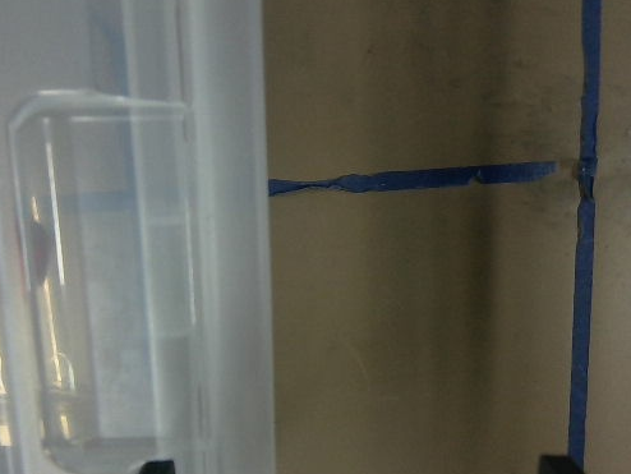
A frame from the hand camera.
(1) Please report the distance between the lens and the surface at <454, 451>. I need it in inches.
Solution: 13.5
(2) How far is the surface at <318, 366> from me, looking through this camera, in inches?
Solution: 13.0
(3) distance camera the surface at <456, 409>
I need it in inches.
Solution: 13.3
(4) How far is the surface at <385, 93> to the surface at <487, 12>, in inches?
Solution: 2.6
